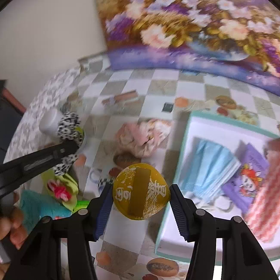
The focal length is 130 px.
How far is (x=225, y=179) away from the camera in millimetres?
155

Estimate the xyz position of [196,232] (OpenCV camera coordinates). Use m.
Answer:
(0.033, 0.052, 0.057)

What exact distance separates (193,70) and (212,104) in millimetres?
125

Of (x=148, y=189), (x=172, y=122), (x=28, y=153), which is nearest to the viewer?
(x=148, y=189)

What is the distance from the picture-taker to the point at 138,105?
0.28 meters

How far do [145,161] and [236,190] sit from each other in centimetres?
15.4

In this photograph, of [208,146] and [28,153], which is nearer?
[208,146]

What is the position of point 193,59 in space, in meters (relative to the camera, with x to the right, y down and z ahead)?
(0.136, -0.210, 0.274)

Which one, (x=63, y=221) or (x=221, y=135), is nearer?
(x=63, y=221)

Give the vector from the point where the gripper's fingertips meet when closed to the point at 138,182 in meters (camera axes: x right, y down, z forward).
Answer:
(-0.002, -0.012, -0.019)

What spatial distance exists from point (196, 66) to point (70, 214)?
447 mm

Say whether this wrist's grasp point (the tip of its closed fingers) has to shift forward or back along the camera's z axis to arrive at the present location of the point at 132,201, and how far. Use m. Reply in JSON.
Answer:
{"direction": "back", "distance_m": 0.024}

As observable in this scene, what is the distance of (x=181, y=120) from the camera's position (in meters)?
0.24

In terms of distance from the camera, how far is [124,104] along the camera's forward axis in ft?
0.96

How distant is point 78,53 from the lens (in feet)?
1.44

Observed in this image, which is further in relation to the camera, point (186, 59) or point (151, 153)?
point (186, 59)

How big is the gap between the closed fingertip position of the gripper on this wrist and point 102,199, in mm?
49

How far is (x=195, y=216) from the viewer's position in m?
0.07

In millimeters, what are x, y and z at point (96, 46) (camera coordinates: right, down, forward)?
(-165, -370, 404)

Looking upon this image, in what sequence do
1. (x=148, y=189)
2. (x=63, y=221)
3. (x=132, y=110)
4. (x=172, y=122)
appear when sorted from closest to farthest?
(x=63, y=221), (x=148, y=189), (x=172, y=122), (x=132, y=110)

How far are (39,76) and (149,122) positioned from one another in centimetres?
84.2

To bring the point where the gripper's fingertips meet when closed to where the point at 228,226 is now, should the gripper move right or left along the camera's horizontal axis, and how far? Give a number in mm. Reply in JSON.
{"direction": "right", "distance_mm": 56}

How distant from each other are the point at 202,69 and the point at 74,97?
38.2 centimetres

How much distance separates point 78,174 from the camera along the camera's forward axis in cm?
23.9

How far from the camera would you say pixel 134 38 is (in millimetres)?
280

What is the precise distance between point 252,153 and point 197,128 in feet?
0.36

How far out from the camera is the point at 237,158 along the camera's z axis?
178 millimetres
